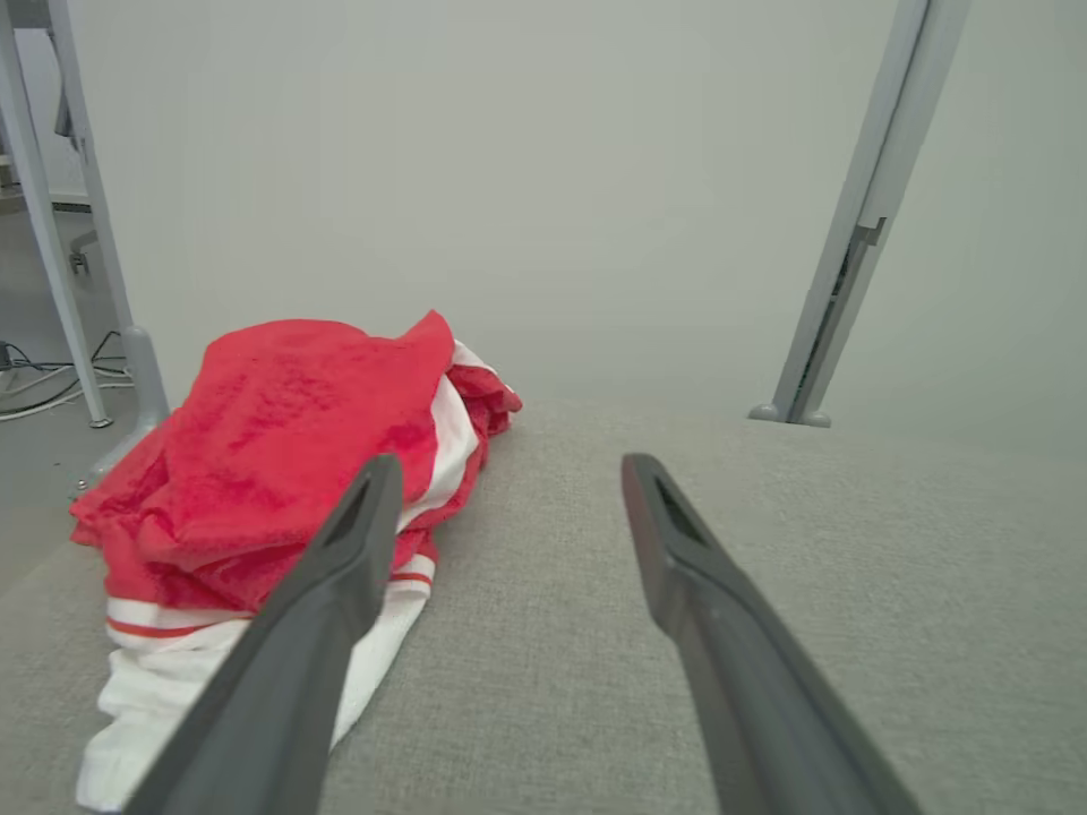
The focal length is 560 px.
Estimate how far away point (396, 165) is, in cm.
68.7
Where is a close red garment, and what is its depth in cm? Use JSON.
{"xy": [316, 394], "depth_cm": 24.5}
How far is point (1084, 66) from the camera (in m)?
0.551
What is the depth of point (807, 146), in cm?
62.8
